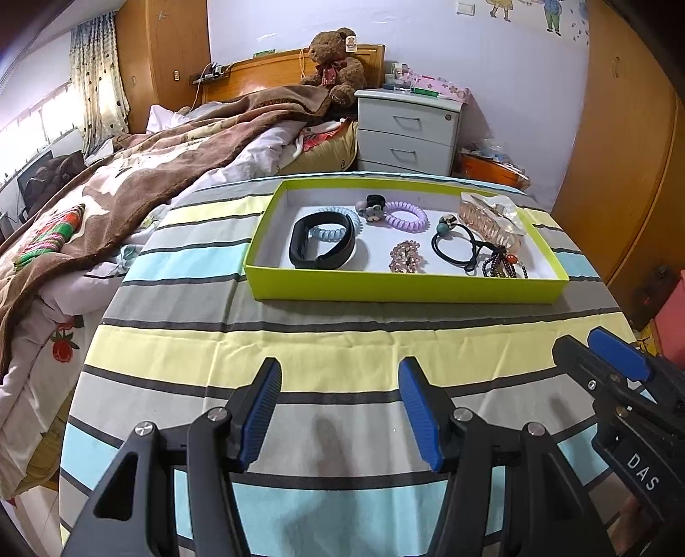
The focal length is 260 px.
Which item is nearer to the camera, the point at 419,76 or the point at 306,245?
the point at 306,245

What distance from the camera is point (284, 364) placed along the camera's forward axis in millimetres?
162

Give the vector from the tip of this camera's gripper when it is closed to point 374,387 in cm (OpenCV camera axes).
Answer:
(2.2, 2.2, 2.2)

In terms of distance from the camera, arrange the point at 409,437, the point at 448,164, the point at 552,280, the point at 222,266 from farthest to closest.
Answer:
1. the point at 448,164
2. the point at 222,266
3. the point at 552,280
4. the point at 409,437

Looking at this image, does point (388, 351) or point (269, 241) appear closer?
point (388, 351)

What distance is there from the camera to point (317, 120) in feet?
2.89

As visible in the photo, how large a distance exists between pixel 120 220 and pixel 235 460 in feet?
1.87

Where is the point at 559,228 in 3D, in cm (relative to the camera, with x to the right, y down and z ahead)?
(33.3, -10.0, 28.4)

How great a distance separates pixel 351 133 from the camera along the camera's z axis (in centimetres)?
91.7

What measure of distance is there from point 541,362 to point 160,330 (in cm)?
30.2

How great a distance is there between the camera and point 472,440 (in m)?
0.06

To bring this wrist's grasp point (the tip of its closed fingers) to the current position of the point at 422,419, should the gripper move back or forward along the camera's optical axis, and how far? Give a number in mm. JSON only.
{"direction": "back", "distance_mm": 48}

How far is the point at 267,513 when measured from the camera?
3.93 inches

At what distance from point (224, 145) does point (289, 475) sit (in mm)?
867

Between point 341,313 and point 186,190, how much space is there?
488 mm

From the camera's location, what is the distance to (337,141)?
879 millimetres

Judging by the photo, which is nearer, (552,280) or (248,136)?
(552,280)

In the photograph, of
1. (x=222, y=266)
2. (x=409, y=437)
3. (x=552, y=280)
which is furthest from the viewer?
(x=222, y=266)

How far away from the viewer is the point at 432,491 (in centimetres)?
10.7

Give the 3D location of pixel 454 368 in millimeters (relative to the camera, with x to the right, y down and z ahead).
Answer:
(77, 49, 158)

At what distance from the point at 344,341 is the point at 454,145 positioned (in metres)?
0.97

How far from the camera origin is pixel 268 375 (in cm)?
10.4

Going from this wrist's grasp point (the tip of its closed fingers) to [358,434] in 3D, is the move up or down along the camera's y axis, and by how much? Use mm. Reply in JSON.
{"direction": "down", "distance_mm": 44}

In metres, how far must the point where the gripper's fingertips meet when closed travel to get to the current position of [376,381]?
0.04

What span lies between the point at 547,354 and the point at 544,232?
210 mm

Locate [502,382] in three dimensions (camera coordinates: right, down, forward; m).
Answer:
(0.112, 0.060, 0.148)

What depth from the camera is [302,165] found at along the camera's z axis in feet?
2.54
